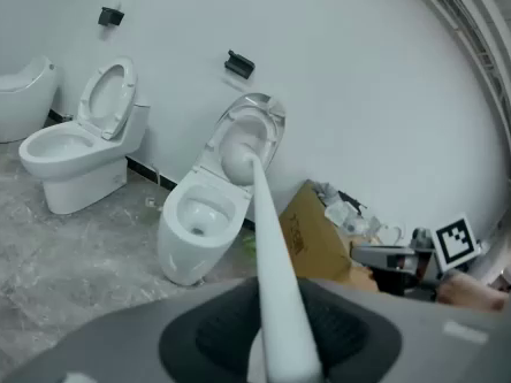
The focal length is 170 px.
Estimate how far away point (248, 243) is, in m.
1.308
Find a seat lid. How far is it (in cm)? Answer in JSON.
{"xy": [252, 122], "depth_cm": 94.3}
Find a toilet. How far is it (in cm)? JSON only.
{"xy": [204, 212], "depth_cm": 96.4}
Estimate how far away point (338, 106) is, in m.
1.077
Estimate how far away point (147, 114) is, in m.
0.897
